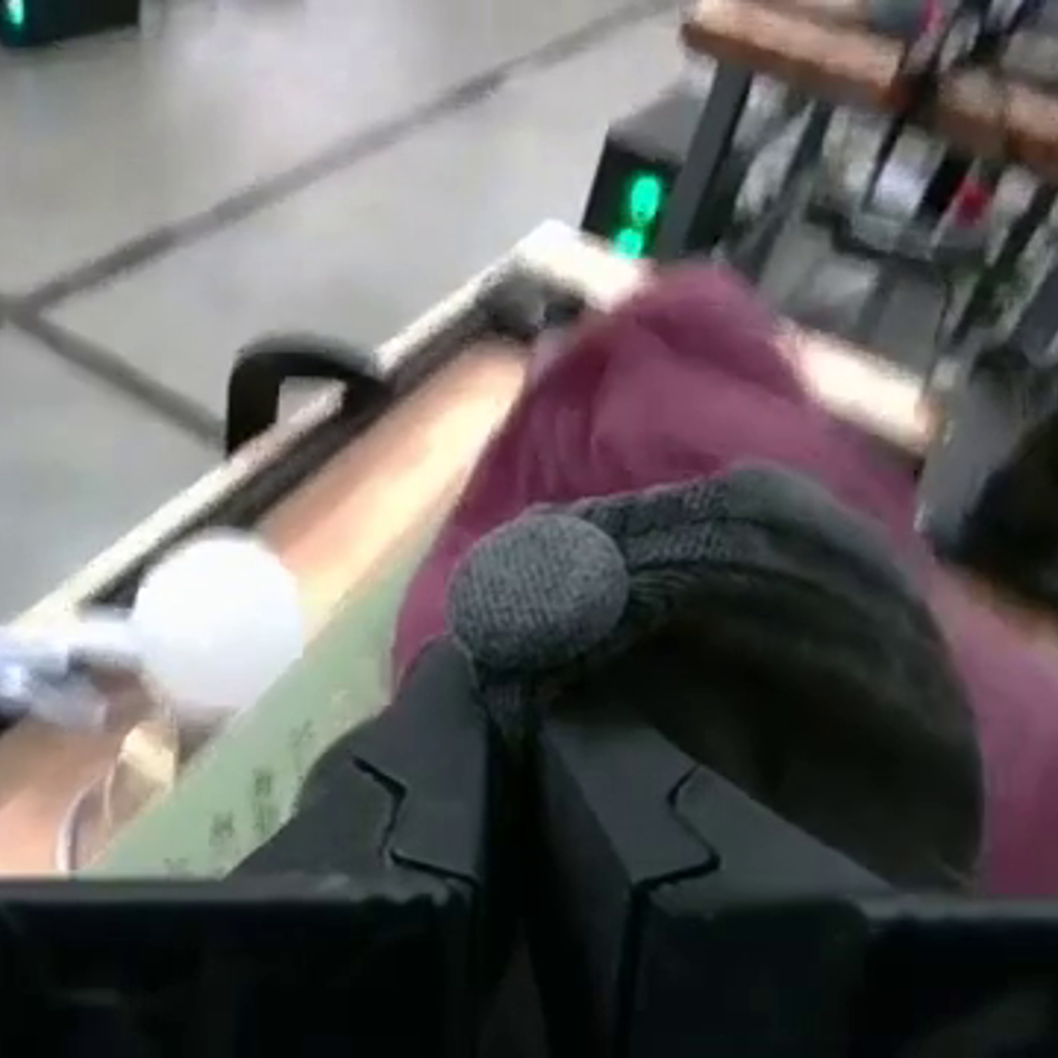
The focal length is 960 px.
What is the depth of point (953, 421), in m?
0.627
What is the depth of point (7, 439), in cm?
172.3
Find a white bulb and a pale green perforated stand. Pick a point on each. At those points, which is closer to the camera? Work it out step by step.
White bulb: at (216, 618), depth: about 29.6 cm
Pale green perforated stand: at (224, 809), depth: about 23.3 cm
Depths: 23.3 < 29.6
Answer: pale green perforated stand
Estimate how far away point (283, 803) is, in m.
0.237
